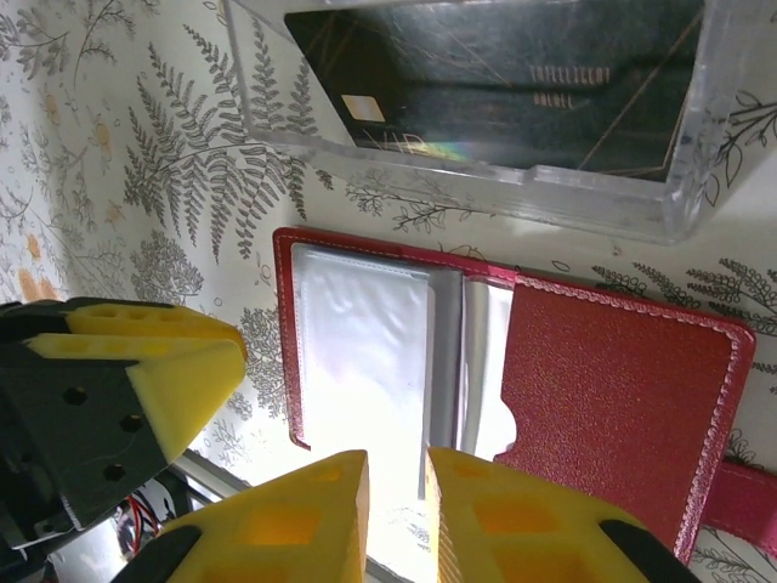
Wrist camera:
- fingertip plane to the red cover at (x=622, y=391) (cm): 3
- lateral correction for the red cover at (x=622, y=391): right
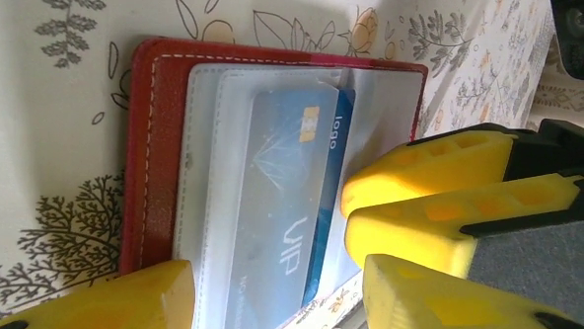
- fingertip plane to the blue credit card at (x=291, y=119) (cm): 3
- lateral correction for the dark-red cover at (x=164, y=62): left
